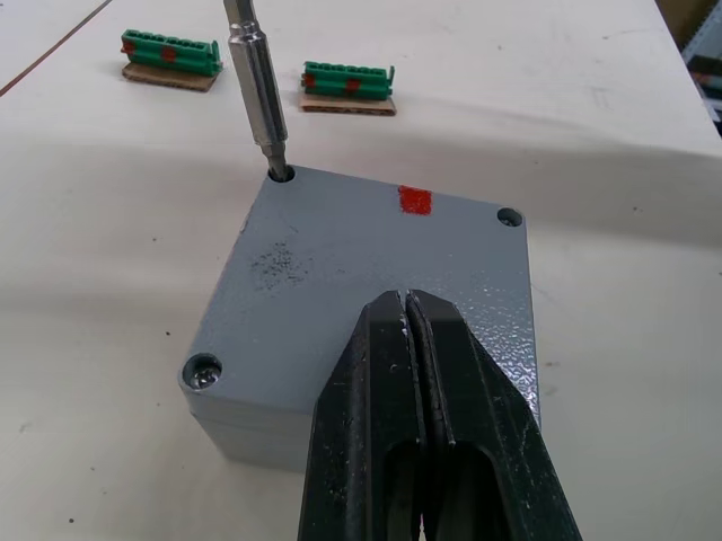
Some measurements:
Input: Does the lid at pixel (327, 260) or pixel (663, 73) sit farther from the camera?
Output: pixel (663, 73)
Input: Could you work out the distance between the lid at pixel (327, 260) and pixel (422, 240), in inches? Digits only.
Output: 1
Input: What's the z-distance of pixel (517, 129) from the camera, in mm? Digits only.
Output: 246
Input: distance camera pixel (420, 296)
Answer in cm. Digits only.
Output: 9
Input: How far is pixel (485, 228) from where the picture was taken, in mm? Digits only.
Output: 121
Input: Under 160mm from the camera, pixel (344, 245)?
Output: Yes
